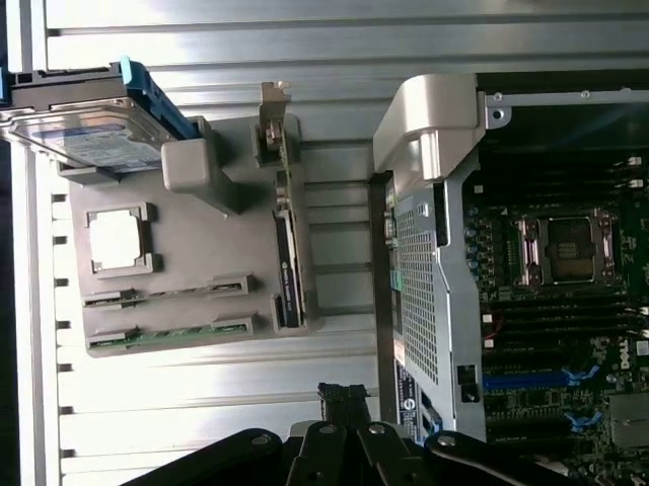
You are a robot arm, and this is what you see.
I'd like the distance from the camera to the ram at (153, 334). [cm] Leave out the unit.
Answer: 35.5
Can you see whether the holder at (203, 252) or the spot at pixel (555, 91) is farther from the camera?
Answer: holder at (203, 252)
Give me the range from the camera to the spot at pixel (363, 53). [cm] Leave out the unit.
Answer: 39.0
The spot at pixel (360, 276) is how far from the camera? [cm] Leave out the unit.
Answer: 38.1
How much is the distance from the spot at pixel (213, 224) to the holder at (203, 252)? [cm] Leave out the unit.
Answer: 2.8
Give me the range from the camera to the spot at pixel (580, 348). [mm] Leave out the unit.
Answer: 366
